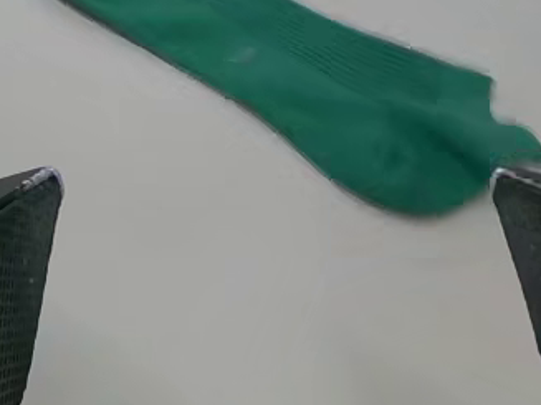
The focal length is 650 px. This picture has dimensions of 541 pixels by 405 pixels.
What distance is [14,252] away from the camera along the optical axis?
0.263 feet

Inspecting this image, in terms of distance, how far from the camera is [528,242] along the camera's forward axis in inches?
3.76

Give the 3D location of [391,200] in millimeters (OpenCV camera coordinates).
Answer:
(39, -1, 220)

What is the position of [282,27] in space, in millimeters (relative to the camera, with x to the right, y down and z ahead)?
(5, -75, 273)

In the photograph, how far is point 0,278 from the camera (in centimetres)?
7.5

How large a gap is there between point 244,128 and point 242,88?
0.063 ft

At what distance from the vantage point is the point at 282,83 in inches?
9.58

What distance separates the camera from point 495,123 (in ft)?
0.836

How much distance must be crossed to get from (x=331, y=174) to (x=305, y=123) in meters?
0.024

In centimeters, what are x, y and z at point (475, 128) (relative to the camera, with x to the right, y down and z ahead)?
(7.6, -2.8, 24.6)

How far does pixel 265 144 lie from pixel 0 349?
15.8cm

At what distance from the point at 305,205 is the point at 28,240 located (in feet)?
0.430

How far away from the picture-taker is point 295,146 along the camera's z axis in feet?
0.752

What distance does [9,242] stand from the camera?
7.8cm

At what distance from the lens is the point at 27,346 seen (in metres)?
0.087

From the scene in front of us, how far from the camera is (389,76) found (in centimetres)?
27.0
